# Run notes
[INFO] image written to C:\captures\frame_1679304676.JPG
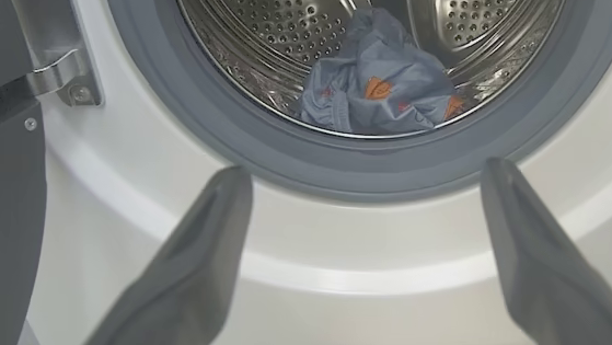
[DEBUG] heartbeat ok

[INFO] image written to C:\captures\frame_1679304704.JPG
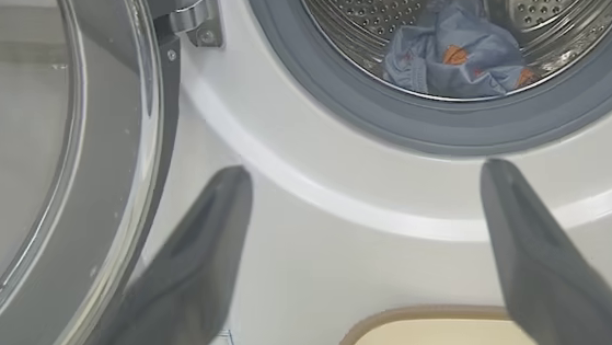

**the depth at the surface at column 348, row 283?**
I'd say 54.2 centimetres.

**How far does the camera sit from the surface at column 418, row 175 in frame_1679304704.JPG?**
About 48.3 centimetres from the camera.

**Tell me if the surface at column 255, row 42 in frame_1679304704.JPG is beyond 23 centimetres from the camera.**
yep

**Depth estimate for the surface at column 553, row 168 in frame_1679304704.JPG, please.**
Estimated at 44.4 centimetres.

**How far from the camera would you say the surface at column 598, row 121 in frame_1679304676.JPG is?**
The depth is 35.7 centimetres.

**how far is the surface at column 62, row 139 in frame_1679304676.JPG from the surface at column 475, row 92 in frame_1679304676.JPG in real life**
My estimate is 31.9 centimetres.

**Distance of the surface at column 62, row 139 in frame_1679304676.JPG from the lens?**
It's about 39.4 centimetres away.

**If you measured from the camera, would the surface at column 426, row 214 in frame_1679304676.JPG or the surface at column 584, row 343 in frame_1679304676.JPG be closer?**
Closer: the surface at column 584, row 343 in frame_1679304676.JPG

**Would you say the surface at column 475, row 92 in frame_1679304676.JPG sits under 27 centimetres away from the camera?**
nope

